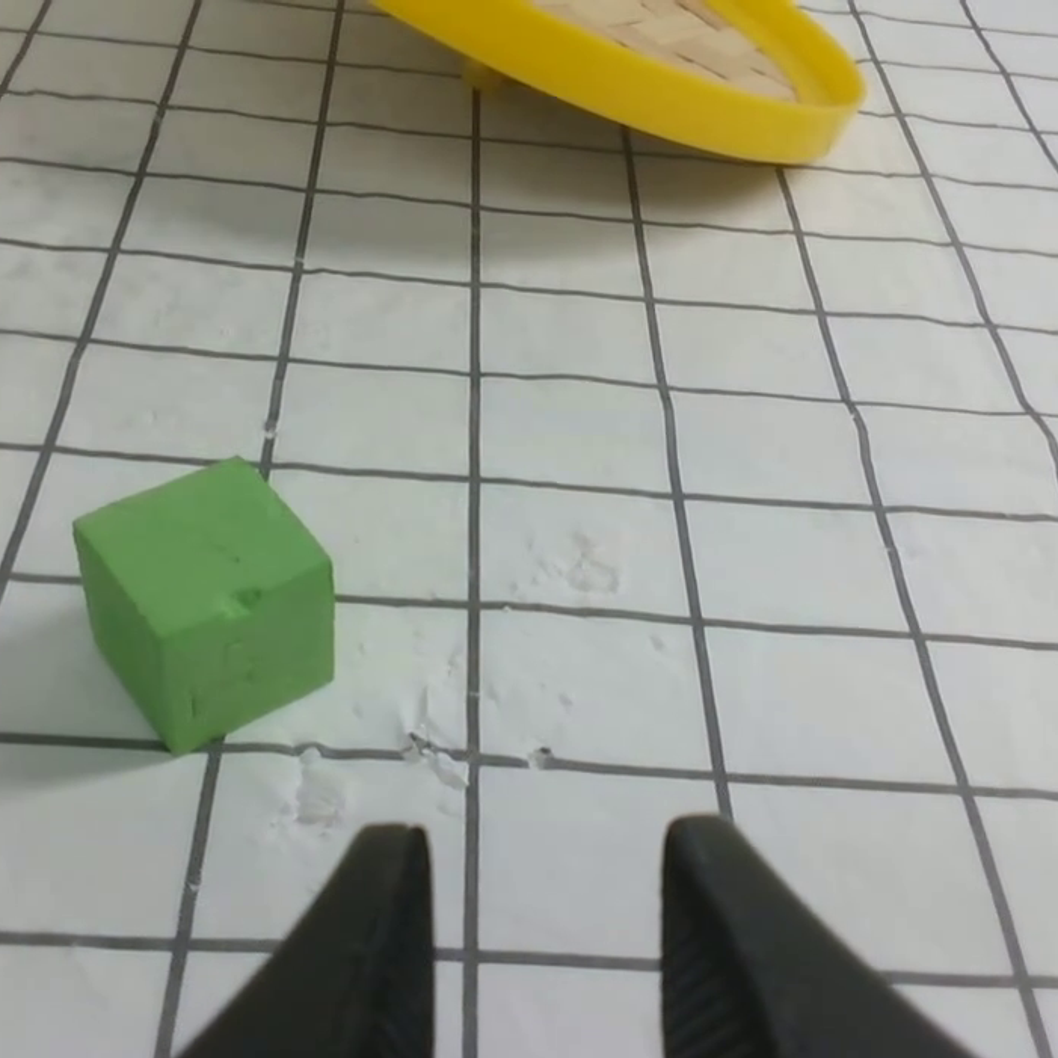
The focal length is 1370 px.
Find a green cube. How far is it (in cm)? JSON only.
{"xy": [201, 560], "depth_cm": 23.8}
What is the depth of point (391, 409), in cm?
33.0
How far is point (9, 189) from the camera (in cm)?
38.0
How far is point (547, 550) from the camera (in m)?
0.301
